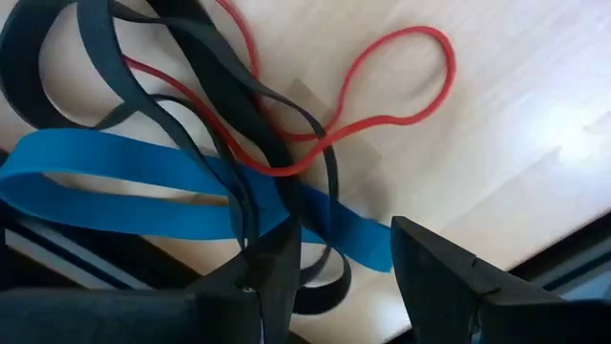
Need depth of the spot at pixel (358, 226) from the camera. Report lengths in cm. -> That's 12.7cm.
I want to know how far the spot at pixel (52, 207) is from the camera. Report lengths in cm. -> About 14.0cm.
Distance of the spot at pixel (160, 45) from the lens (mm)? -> The depth is 114mm.
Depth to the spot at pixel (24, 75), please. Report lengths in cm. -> 11.9cm or so.
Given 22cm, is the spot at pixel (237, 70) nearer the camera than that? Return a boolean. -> true
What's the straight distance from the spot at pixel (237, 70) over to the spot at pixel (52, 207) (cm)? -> I'd say 11.1cm.
